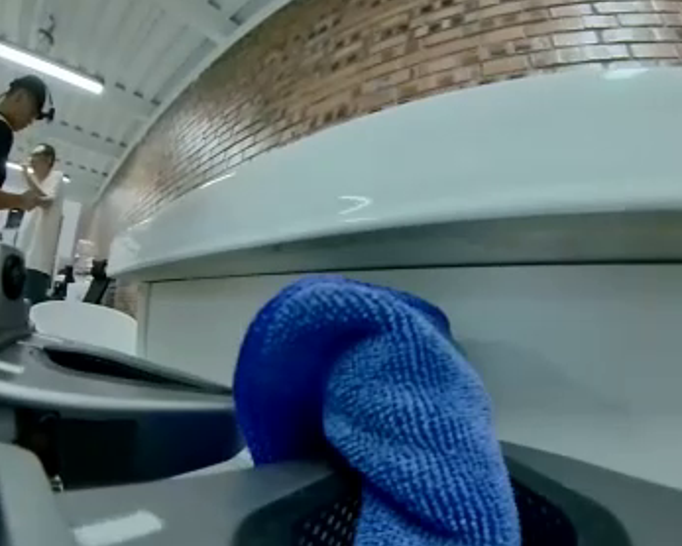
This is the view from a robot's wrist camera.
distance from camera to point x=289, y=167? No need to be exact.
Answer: Around 130mm.
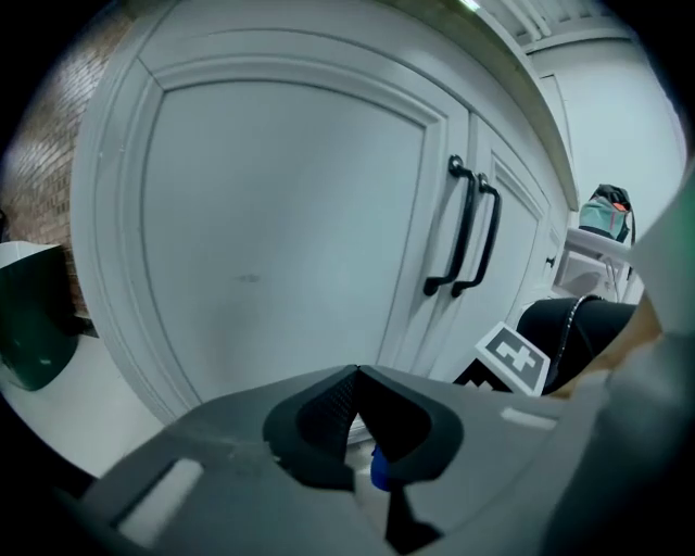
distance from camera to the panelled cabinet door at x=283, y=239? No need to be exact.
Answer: Around 95mm.
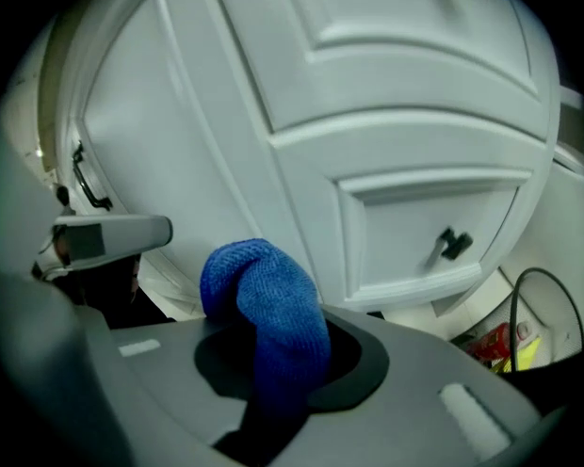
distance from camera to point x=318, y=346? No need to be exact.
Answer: Around 61mm.
